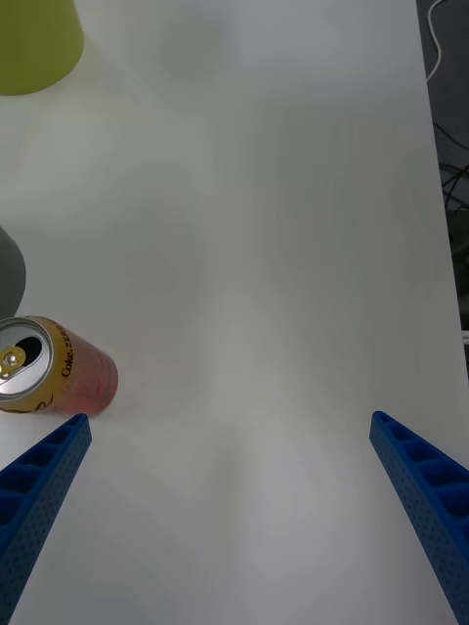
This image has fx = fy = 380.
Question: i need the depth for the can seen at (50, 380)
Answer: Roughly 240 millimeters.

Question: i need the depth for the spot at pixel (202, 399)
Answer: Roughly 355 millimeters.

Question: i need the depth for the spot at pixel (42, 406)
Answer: Roughly 246 millimeters.

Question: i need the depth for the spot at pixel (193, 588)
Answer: Roughly 311 millimeters.

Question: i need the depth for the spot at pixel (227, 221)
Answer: Roughly 413 millimeters.

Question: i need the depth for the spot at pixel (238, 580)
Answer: Roughly 314 millimeters.

